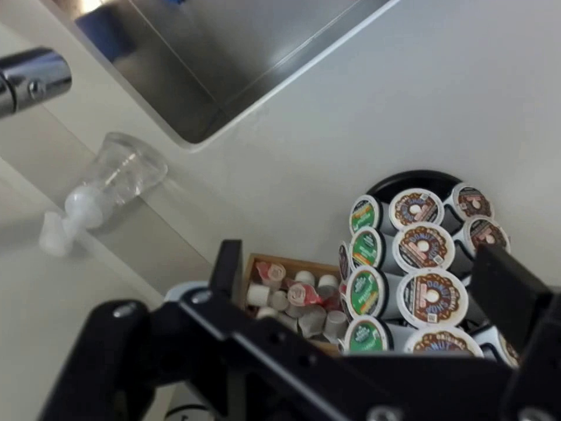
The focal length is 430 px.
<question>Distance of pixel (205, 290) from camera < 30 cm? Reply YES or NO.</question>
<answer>YES</answer>
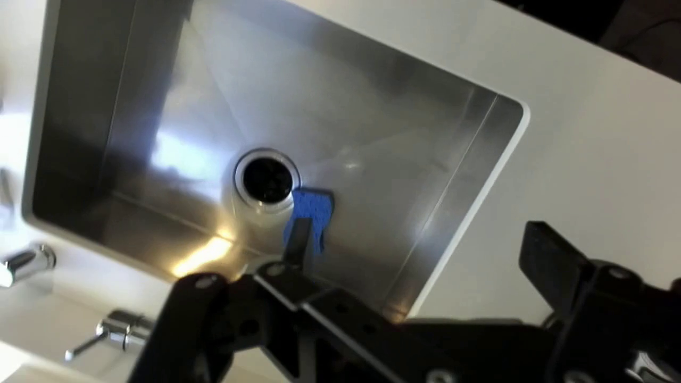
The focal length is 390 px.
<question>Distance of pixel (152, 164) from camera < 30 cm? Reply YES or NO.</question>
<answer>NO</answer>
